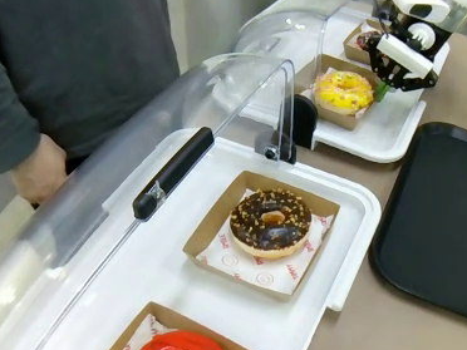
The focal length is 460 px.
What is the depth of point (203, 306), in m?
0.467
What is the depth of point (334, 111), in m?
0.664
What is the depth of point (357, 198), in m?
0.564
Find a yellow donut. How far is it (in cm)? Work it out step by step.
Position in the image: (343, 90)
Edges: (315, 90), (373, 95)
Apparent span = sqrt((373 - 315)^2 + (95 - 90)^2) = 58 px
Actual span: about 9.2 cm
Depth = focal length * actual span / apparent span = 460 * 9.2 / 58 = 73.0 cm
